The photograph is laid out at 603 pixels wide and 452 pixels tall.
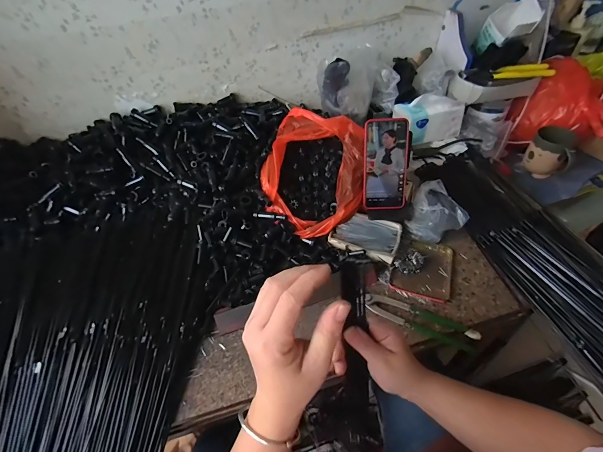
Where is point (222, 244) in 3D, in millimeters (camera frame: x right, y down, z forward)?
(-147, 34, 564)

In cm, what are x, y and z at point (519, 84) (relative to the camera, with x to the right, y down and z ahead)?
(52.9, -34.3, 73.6)

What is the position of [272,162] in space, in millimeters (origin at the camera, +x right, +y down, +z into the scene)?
(-61, -133, 635)

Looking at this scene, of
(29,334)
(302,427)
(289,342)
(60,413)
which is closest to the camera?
(289,342)

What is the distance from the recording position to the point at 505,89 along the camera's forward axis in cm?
74.7

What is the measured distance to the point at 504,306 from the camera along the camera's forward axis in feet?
1.649

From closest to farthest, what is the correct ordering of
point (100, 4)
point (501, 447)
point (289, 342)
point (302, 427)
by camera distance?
point (289, 342)
point (501, 447)
point (100, 4)
point (302, 427)

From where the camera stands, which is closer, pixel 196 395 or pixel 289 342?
pixel 289 342

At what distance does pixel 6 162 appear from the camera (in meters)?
0.676

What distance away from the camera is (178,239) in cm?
58.1

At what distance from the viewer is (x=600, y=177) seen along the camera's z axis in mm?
891

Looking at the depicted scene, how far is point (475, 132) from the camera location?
2.424 ft

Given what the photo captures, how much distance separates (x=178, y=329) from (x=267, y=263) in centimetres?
18.2

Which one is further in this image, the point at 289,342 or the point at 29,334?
the point at 29,334

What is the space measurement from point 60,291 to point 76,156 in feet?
1.035

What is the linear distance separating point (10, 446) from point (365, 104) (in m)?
0.869

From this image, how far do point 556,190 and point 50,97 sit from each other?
1.236m

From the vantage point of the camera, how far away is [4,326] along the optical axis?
1.499 ft

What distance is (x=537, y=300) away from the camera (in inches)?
19.27

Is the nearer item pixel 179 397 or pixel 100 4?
pixel 179 397

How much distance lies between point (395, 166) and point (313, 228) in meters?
0.190

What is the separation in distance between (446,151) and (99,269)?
31.18 inches

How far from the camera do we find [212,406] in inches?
17.27
